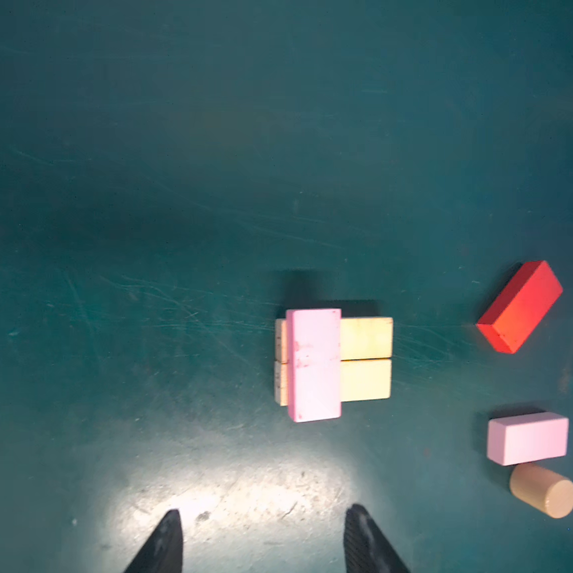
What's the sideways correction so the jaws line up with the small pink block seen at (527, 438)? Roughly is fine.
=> 0.20 m to the right
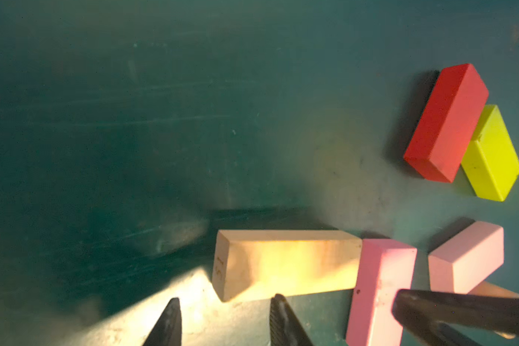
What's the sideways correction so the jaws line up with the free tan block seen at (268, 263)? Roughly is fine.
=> 0.02 m to the right
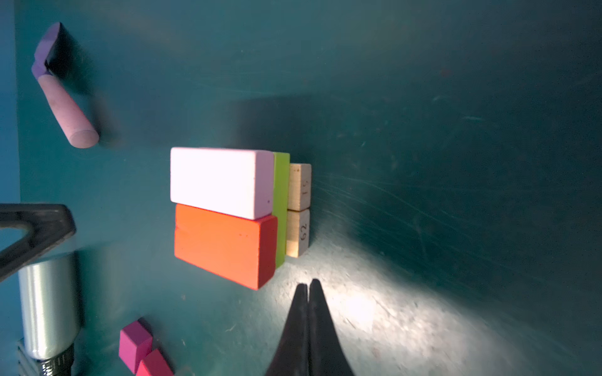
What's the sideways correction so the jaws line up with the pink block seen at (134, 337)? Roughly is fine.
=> 0.17 m to the left
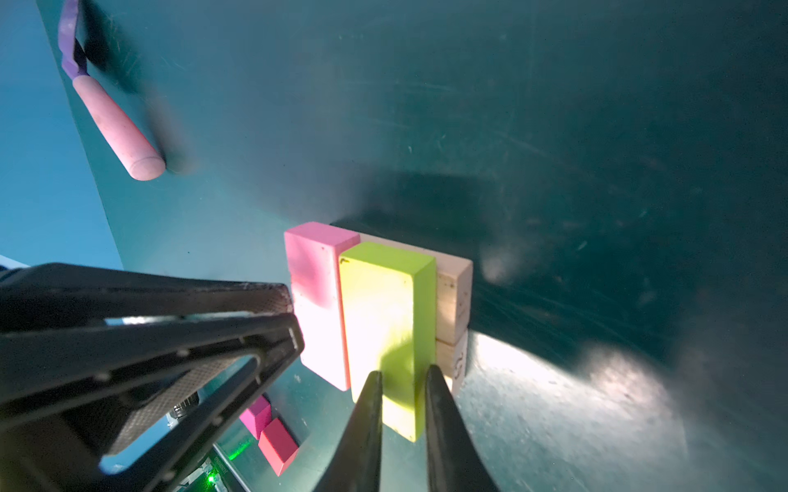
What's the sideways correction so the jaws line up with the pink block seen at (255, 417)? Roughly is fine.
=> 0.12 m to the left
